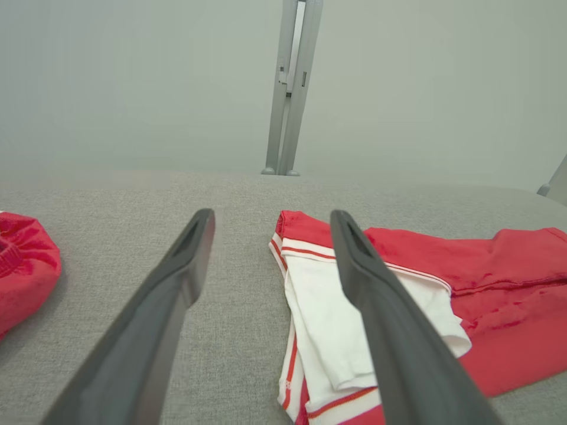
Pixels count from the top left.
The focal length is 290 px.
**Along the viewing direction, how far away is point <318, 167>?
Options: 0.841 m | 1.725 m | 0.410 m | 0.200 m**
0.841 m

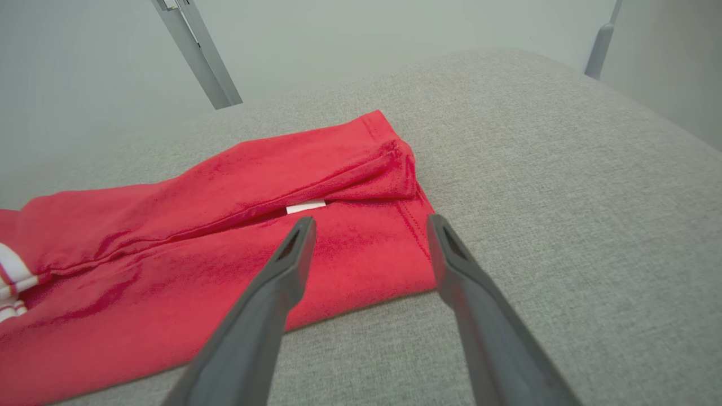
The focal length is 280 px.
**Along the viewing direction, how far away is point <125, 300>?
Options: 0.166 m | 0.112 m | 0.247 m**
0.166 m

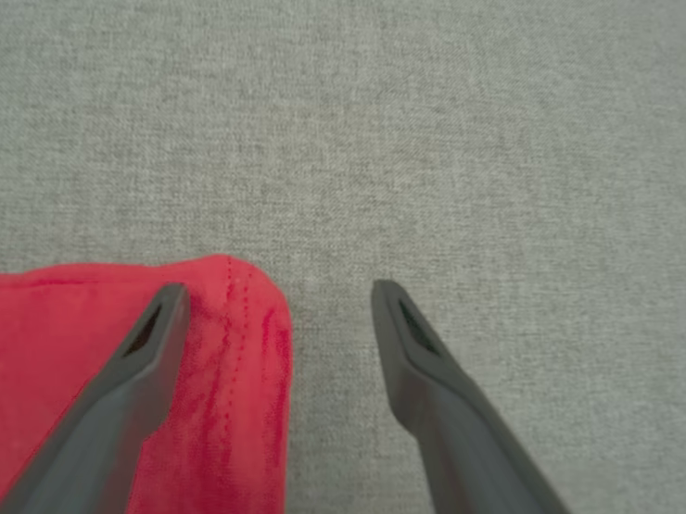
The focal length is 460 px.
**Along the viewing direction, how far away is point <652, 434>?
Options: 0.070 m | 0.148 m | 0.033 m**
0.148 m

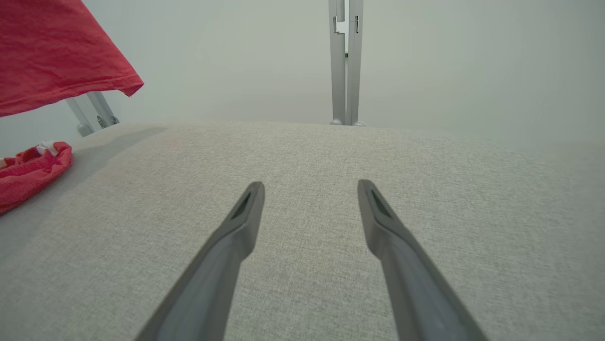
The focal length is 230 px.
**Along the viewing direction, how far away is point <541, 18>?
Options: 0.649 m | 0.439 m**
0.439 m

